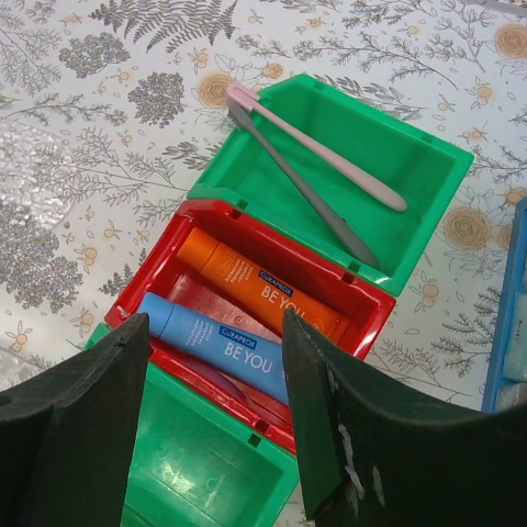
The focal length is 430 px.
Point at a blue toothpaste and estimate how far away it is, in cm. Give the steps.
Pixel: (244, 356)
Edges: (208, 363), (227, 326)
Size in the image = √((227 - 208)² + (363 - 326)²) = 42 px
Physical size ≈ 3.1 cm
Depth = focal length · physical size / size in the image = 430 · 3.1 / 42 = 31.7 cm
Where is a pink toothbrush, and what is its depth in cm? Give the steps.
Pixel: (246, 98)
Edges: (228, 86), (405, 207)
Size in the image = √((405 - 228)² + (207 - 86)²) = 214 px
Physical size ≈ 18.1 cm
Depth = focal length · physical size / size in the image = 430 · 18.1 / 214 = 36.4 cm
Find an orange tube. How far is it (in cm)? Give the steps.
Pixel: (260, 291)
Edges: (250, 309), (271, 275)
Size in the image = √((271 - 250)² + (309 - 275)²) = 40 px
Physical size ≈ 3.0 cm
Depth = focal length · physical size / size in the image = 430 · 3.0 / 40 = 32.2 cm
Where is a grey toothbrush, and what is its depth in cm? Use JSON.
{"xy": [336, 224], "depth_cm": 35.5}
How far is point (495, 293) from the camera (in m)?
0.355
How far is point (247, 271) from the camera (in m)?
0.329
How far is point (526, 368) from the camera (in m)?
0.304
